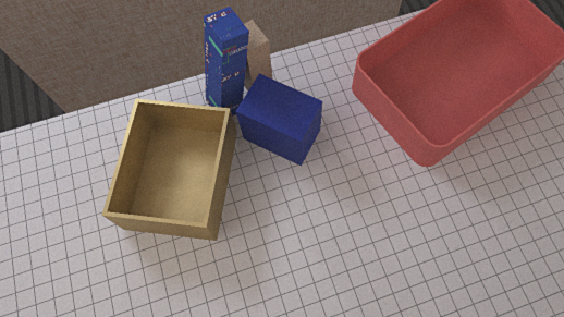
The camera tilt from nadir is 21 degrees.
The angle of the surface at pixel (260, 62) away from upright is 0 degrees.
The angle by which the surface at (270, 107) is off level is 0 degrees.
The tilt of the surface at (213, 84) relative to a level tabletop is 79 degrees.
